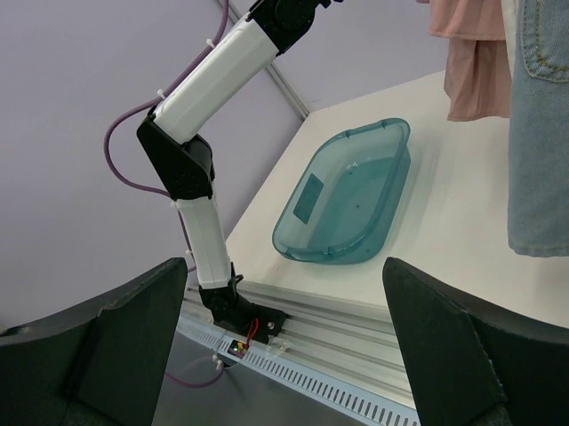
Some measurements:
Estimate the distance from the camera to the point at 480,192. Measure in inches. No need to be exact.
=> 24
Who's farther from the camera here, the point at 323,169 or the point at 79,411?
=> point at 323,169
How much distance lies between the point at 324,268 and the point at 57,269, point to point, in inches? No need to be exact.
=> 23
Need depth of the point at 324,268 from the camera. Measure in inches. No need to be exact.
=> 28
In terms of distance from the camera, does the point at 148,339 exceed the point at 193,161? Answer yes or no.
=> No
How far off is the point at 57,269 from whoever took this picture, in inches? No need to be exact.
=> 30
